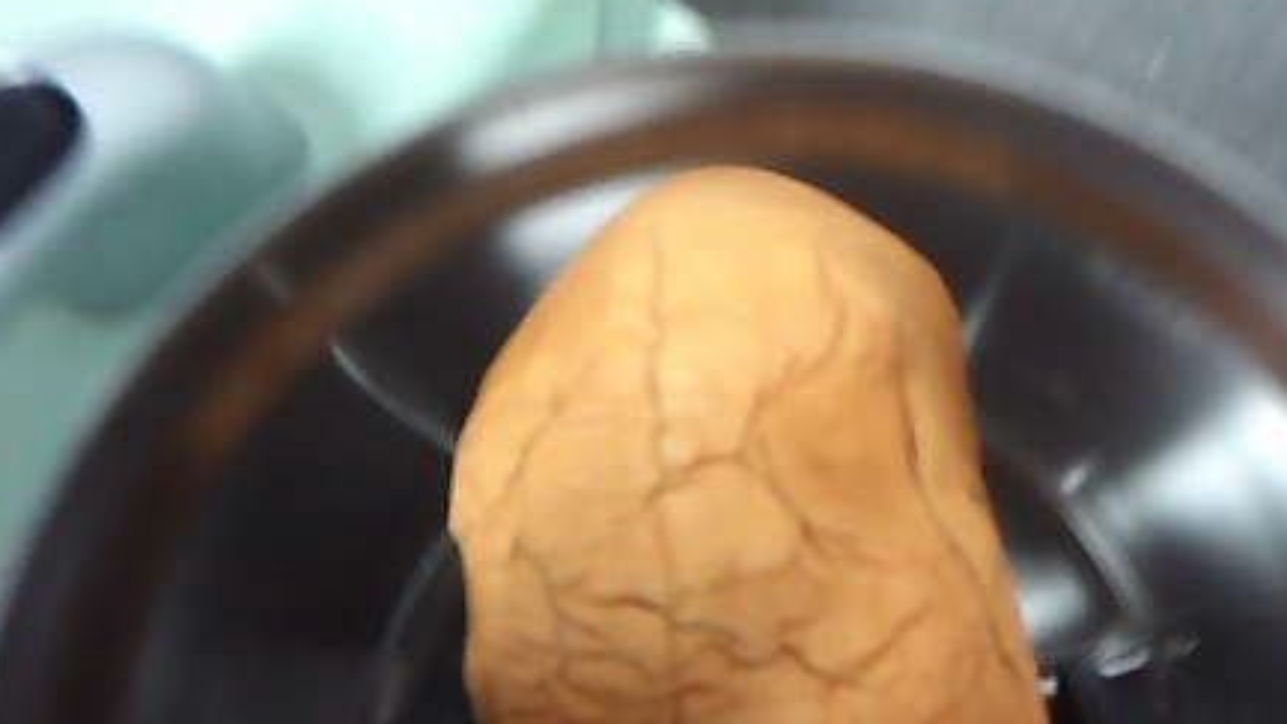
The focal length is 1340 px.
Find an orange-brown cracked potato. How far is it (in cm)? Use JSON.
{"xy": [743, 633], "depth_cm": 10.7}
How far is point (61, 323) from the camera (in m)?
0.178
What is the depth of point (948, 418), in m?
0.117
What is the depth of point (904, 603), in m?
0.108
